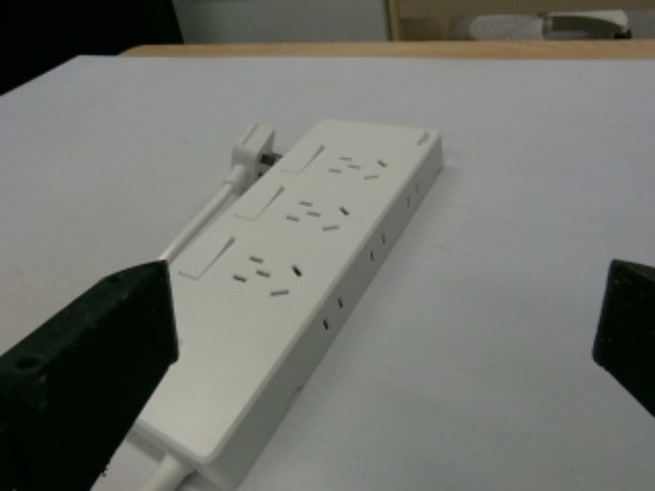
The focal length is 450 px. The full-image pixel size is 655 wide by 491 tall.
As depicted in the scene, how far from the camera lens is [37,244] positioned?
30.5 cm

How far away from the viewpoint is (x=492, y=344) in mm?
178

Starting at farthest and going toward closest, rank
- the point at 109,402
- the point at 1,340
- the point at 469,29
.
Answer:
the point at 469,29 > the point at 1,340 > the point at 109,402

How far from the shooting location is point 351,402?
174 mm

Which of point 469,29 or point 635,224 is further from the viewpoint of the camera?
point 469,29

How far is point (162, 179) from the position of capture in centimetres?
33.7

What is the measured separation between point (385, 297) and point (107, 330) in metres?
0.15

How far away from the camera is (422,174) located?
24.9 centimetres

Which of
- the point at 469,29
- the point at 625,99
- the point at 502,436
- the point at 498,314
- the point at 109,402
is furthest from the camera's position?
the point at 469,29

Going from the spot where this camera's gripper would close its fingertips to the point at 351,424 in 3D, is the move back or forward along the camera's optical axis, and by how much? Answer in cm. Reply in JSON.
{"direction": "forward", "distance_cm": 5.5}

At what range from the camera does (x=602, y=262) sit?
7.73 inches

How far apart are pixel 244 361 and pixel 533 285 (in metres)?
0.13

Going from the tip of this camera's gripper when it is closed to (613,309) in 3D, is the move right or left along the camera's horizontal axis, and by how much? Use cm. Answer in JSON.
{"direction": "right", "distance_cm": 4.2}

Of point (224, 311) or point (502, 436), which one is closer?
point (502, 436)

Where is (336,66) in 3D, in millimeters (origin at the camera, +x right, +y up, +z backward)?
(9, 176, -437)

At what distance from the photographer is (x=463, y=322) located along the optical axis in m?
0.19

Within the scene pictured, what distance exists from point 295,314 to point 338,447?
0.05 m

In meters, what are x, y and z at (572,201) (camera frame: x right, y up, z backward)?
(0.129, 0.023, -0.230)

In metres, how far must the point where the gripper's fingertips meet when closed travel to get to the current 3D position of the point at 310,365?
0.09

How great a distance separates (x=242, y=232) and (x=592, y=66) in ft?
0.98

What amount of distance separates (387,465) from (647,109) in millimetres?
276

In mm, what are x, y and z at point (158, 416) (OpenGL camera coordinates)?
(-60, -61, -159)

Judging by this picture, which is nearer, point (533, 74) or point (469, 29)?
point (533, 74)

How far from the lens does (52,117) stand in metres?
0.49

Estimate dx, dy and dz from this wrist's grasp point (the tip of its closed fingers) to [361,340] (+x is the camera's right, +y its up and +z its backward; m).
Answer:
(0.002, -0.035, -0.082)

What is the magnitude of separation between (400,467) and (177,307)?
0.370ft

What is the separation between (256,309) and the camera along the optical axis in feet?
0.61
